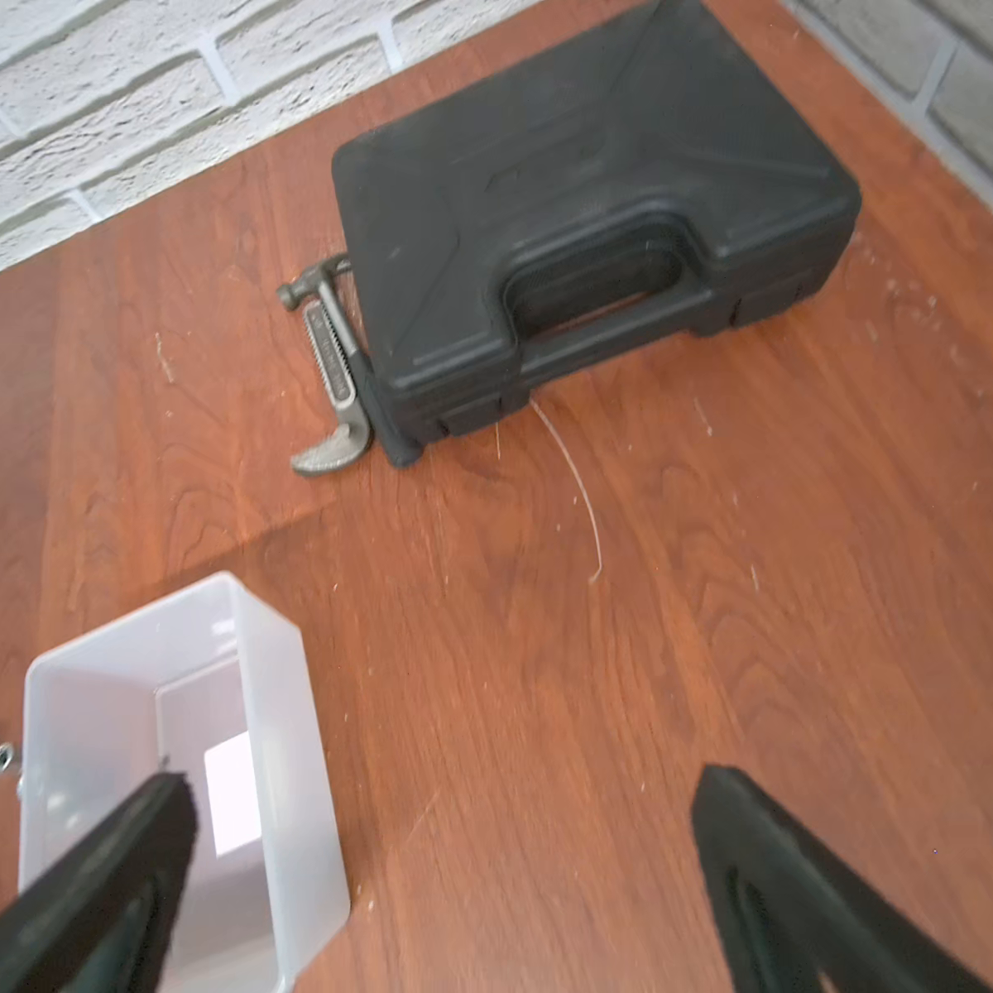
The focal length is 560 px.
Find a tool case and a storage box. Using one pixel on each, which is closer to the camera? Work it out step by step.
Tool case: at (591, 197), depth ≈ 27.6 cm
Storage box: at (164, 611), depth ≈ 24.9 cm
Compare the depths: 24.9 < 27.6
Closer: storage box
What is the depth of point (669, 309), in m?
0.268
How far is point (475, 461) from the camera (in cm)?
31.6
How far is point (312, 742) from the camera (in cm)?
26.6
